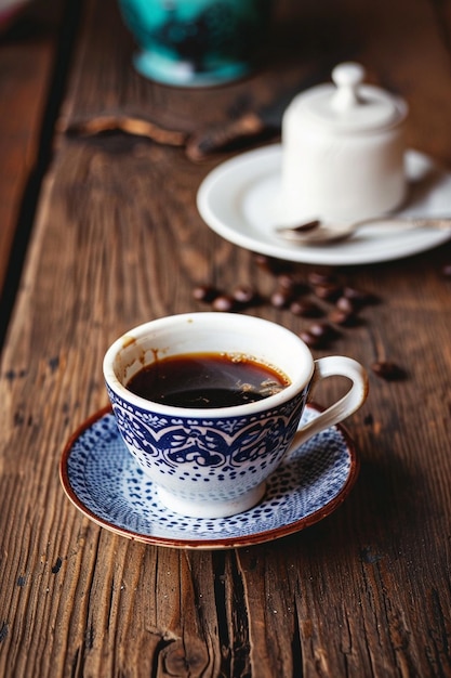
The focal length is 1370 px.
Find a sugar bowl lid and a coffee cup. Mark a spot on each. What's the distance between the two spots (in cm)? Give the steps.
Sugar bowl lid: pixel (349, 103), depth ≈ 86.6 cm
Coffee cup: pixel (207, 427), depth ≈ 56.0 cm
Difference across the image ≈ 20.3 cm
Depth difference = 86.6 − 56.0 = 30.6 cm
Distance = √(difference across the image² + depth difference²) = √(20.3² + 30.6²) = 36.7 cm
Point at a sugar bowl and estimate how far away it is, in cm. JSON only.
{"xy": [344, 151], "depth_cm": 84.8}
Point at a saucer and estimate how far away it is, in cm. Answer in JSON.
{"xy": [159, 525], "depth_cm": 58.5}
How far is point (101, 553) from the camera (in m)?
0.600
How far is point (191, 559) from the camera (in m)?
0.594
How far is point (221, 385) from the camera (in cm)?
60.8
